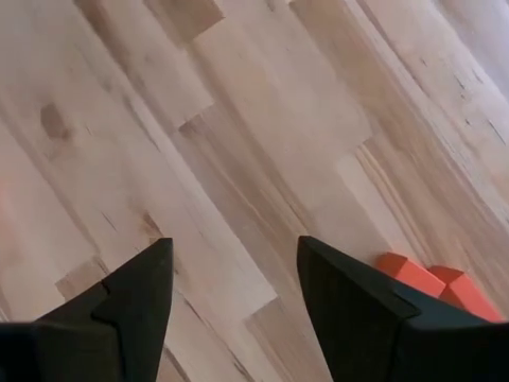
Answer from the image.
**In the picture, does the cube at 460,293 sit to the left or to the right of the jaws of the gripper?
(a) right (b) left**
(a) right

**Picture the gripper moving 8 inches forward the way it points: would its fingertips end up past the cube at 460,293?
(a) No (b) Yes**
(b) Yes

**Approaching the cube at 460,293: gripper down or up in the image?
(a) up (b) down**
(b) down

